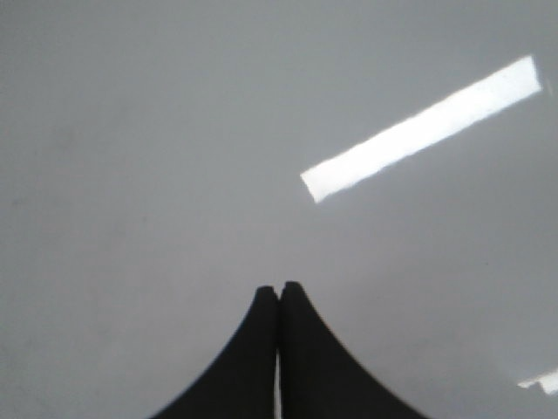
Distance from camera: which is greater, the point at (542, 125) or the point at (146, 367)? Comparing how far the point at (542, 125) and the point at (146, 367) are from the camera, the farther is the point at (146, 367).
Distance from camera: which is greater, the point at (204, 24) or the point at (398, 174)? Comparing how far the point at (204, 24) and the point at (398, 174) are from the camera, the farther is the point at (204, 24).
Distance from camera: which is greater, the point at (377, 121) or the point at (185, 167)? Comparing how far the point at (377, 121) and the point at (185, 167) are from the camera, the farther is the point at (185, 167).
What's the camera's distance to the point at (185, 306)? The point at (185, 306) has a depth from the camera of 314 mm.
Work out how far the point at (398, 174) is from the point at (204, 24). The distance from the point at (398, 174) to the point at (204, 24) is 229 mm.
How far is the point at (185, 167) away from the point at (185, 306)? The direct distance between the point at (185, 167) and the point at (185, 306) works out to 111 mm.
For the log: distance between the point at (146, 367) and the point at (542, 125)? The Euclidean distance from the point at (146, 367) to the point at (542, 125) measures 306 mm.
